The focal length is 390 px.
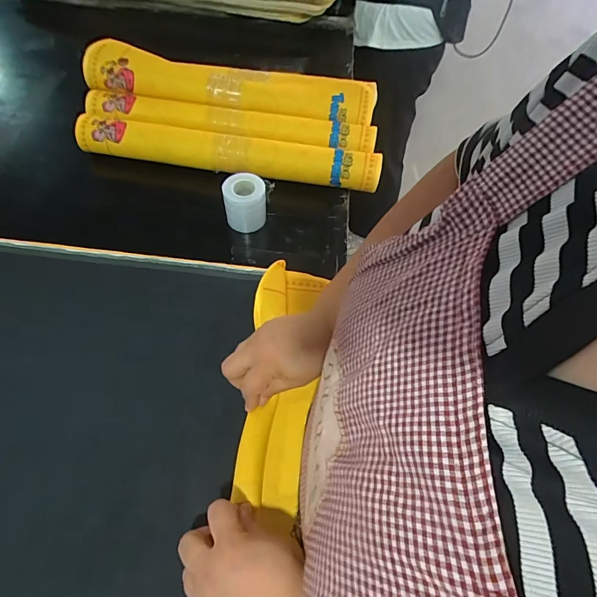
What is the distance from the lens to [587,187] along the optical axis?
0.549ft

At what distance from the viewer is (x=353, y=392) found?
22.5cm

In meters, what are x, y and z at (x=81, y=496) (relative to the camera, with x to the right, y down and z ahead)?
(-0.226, 0.206, 0.403)

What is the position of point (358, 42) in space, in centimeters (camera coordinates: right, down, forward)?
(16.3, -69.8, 105.5)

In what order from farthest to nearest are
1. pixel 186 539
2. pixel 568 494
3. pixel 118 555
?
pixel 118 555, pixel 186 539, pixel 568 494

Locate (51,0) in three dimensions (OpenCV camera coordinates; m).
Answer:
(-0.679, -0.819, 1.062)

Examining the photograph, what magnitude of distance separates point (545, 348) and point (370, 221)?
1.330 metres

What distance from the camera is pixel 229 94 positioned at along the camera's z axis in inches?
27.80

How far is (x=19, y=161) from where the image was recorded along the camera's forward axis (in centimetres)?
66.6

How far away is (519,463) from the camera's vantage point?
0.140 meters

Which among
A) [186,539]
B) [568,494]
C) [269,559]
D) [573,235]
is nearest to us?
[568,494]

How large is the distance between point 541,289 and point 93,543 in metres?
0.441

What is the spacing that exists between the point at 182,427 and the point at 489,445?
38.3 centimetres

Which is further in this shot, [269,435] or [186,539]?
[269,435]

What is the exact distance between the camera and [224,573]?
0.299m

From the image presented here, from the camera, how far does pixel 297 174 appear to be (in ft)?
2.133

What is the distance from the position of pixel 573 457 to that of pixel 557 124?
5.88 inches

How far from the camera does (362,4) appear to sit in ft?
3.167

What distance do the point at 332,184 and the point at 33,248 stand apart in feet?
1.511

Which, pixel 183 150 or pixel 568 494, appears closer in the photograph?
pixel 568 494

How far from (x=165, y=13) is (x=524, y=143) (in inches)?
47.32

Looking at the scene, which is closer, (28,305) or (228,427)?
(228,427)

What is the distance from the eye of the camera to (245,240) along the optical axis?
0.602 meters
